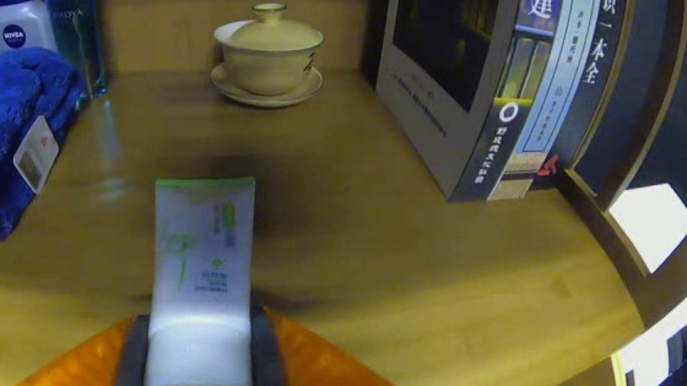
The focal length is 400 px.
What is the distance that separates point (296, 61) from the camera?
27.8 centimetres

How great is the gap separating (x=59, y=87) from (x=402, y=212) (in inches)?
9.84

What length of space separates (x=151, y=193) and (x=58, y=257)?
7.3cm

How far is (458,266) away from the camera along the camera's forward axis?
21.7cm

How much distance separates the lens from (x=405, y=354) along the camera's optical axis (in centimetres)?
17.0

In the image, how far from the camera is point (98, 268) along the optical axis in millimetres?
169

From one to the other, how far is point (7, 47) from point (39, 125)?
129 millimetres

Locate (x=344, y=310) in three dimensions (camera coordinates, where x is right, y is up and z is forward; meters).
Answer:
(0.003, -0.063, 0.183)

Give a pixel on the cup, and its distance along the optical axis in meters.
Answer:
[270,52], 0.261 meters

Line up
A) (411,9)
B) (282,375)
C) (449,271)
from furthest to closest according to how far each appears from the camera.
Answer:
(411,9) → (449,271) → (282,375)

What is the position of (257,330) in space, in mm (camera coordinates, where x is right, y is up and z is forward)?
(-26, -54, 129)

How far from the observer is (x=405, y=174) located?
27.4 cm

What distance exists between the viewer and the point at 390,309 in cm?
18.8

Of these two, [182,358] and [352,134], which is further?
[352,134]

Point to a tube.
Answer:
(201, 281)

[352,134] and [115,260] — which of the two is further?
[352,134]

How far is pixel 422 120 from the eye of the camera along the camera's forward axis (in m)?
0.288

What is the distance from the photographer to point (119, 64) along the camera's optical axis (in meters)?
0.326
